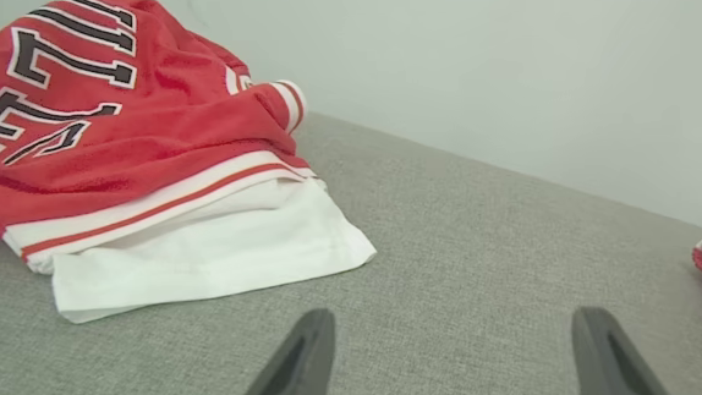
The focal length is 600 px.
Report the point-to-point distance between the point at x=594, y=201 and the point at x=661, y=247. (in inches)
3.2 inches
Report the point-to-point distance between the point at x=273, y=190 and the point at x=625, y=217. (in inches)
10.5 inches
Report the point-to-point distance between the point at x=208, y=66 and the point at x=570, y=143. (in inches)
15.5 inches
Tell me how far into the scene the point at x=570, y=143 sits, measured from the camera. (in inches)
24.3 inches
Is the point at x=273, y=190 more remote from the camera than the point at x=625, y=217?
no
